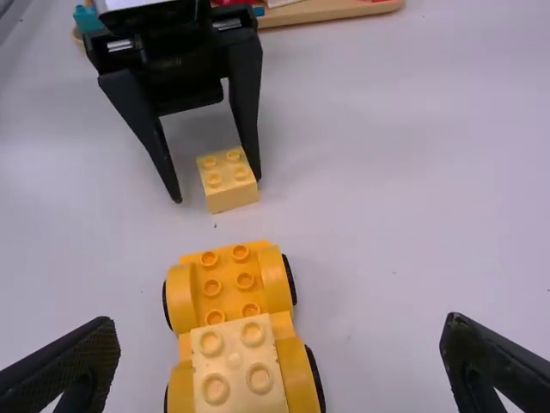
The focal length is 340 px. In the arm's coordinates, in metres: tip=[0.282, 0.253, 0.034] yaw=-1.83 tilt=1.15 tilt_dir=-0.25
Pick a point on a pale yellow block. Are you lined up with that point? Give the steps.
Pale yellow block: at (237, 378)
Where the gripper would land, going straight down: (282, 369)
Offset right in the image ≈ -0.017 m
Offset up in the image ≈ -0.003 m
Image right, in the arm's axes = (cos(yaw), sin(yaw)) = (cos(-1.83), sin(-1.83)) = (-0.256, -0.967)
Image up, in the arm's axes = (-sin(yaw), cos(yaw)) = (0.967, -0.256)
Move = offset right · image right + offset up · image up = -0.017 · (-0.256, -0.967) + (-0.003) · (0.967, -0.256) = (0.001, 0.017) m
New position = tip + move = (0.282, 0.253) + (0.001, 0.017) = (0.283, 0.270) m
Distance to move = √(0.001² + 0.017²) = 0.017 m
Lined up (within 0.02 m)? 0.017 < 0.02, so yes
